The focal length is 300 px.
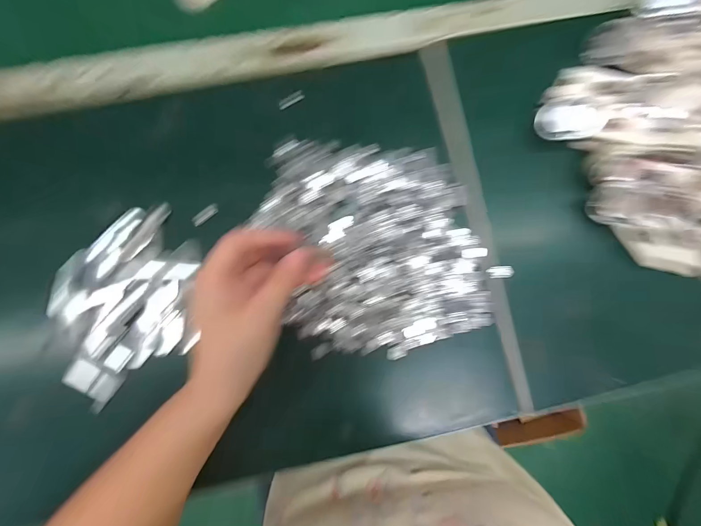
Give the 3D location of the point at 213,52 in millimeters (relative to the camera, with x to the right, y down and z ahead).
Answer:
(-146, -224, 319)

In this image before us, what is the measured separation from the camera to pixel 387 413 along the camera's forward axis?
495 mm

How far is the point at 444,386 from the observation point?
0.50m

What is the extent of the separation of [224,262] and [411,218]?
18.5cm

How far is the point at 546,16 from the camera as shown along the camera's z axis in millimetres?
348

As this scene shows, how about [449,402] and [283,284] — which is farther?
[449,402]

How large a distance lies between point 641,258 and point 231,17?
100.0 centimetres

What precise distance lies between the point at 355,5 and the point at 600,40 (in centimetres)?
76.2

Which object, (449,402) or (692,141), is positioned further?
(449,402)

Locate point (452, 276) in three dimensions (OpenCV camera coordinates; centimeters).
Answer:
(10.2, 1.3, 30.2)

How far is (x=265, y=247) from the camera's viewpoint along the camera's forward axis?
8.96 inches

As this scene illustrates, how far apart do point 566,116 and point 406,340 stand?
0.27 m

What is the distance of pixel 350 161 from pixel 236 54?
16.9 cm

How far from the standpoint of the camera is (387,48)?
32.5 cm

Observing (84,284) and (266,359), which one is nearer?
(266,359)

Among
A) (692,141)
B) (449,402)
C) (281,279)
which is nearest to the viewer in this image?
(281,279)

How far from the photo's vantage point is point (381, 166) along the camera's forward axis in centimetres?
31.2

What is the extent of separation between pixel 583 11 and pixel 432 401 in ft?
1.80

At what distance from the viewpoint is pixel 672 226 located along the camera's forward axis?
11.33 inches

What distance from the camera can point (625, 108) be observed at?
0.29 m

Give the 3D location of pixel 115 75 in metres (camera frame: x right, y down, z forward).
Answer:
(-0.241, -0.193, 0.309)

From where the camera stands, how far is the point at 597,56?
1.052 ft

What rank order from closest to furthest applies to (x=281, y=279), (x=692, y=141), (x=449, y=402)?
(x=281, y=279) < (x=692, y=141) < (x=449, y=402)
